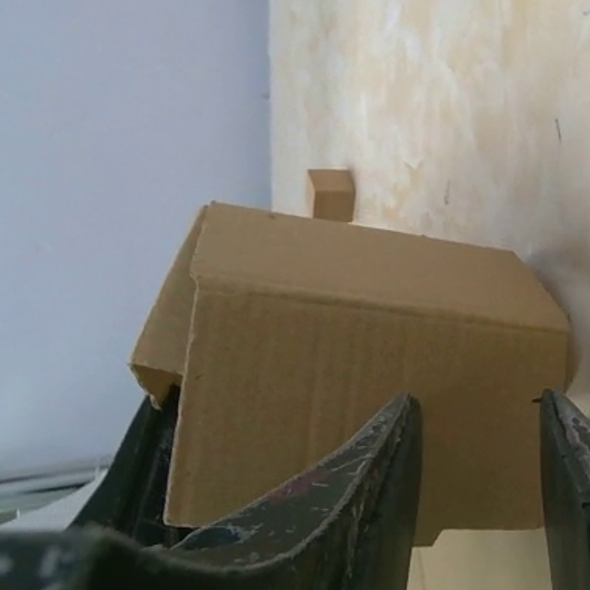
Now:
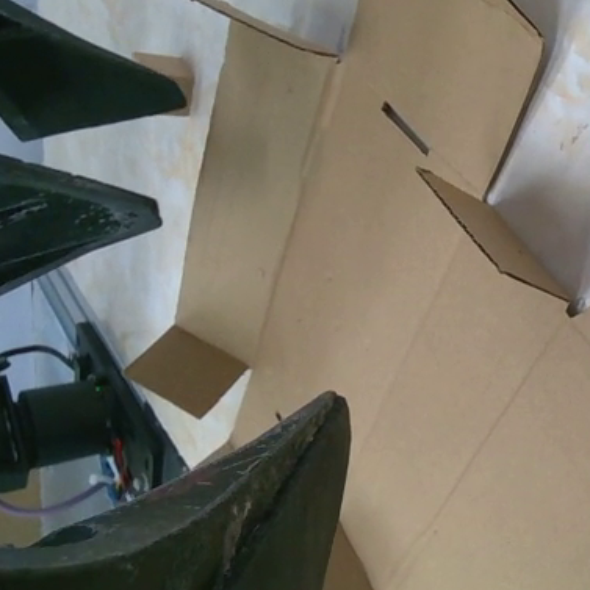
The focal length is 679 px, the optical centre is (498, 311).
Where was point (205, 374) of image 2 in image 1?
hidden
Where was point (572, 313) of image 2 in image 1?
out of view
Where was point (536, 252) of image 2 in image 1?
hidden
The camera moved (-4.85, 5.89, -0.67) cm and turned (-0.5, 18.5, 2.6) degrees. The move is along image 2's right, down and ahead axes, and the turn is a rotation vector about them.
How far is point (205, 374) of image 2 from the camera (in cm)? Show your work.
Match in image 1: hidden, so can't triangulate
Estimated depth: about 34.1 cm
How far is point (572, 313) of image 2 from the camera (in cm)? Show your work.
Match in image 1: out of view, so can't triangulate
Estimated depth: about 19.9 cm
